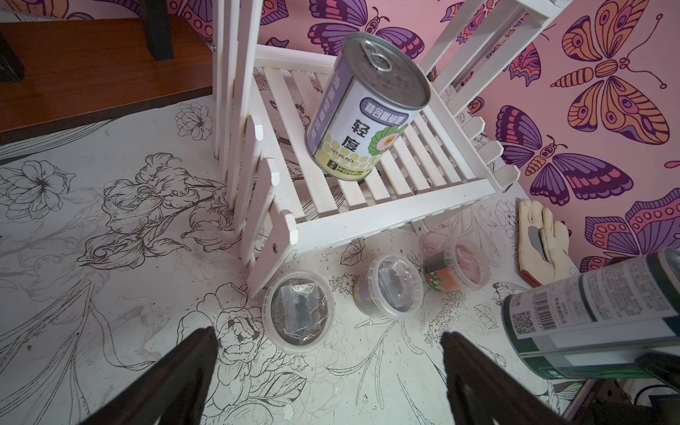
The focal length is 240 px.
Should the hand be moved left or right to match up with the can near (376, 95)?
right

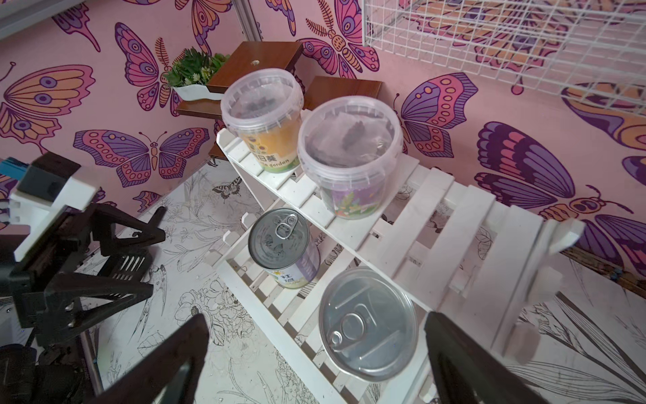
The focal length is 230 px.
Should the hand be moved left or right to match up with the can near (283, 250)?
left

